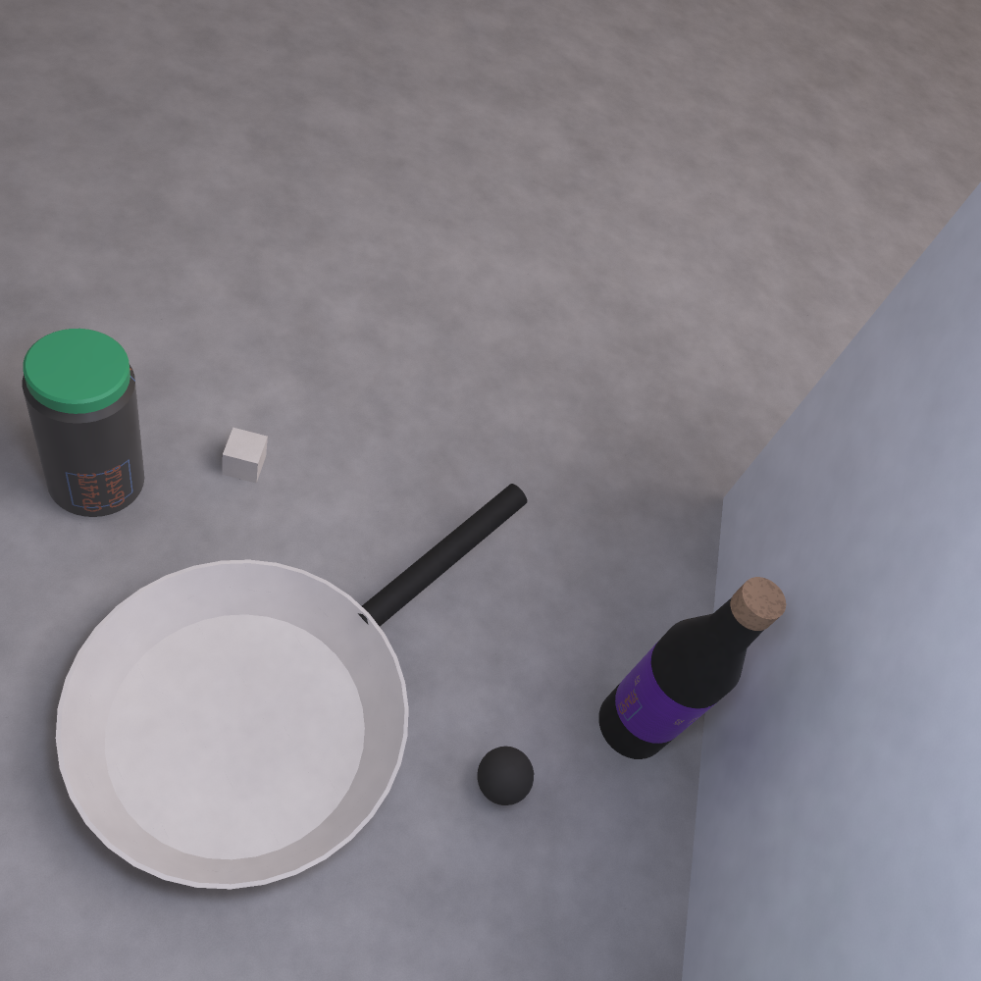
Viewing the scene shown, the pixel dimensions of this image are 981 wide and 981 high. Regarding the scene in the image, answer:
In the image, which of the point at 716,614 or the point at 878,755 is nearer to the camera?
the point at 878,755

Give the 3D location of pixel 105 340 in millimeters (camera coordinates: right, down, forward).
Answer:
(-278, -108, 684)

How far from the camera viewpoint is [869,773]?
0.534 meters

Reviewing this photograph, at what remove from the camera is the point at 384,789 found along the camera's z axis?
2.183ft

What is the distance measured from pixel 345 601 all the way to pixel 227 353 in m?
0.300

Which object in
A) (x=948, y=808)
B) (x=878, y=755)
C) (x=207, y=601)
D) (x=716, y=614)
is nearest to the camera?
(x=948, y=808)

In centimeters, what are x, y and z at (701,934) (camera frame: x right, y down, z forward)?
(15.1, 31.7, 67.7)

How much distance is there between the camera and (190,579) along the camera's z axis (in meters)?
0.722

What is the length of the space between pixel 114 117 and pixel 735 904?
98.1cm

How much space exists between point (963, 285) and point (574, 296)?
1.647 ft

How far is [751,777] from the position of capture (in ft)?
2.230

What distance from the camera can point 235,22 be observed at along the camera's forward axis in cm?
118.3

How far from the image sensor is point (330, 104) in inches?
44.84

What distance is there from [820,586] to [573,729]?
9.13 inches

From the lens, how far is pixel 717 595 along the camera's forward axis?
34.33 inches

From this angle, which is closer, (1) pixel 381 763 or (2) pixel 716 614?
(2) pixel 716 614

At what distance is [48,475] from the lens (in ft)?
2.406

